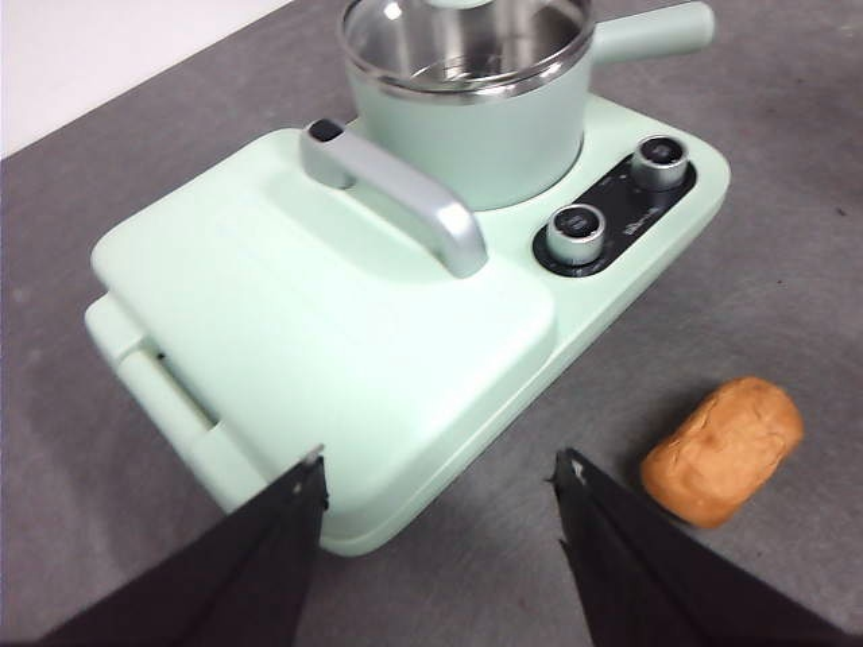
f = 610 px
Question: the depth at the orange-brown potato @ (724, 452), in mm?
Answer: It's 309 mm away.

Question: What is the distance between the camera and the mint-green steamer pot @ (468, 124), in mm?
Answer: 353 mm.

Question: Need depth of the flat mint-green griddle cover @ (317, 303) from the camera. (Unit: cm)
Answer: Looks like 32.8 cm.

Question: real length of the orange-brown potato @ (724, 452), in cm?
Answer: Roughly 9.2 cm at its longest.

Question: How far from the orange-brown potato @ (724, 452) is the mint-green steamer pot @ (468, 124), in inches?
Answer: About 8.8 in.

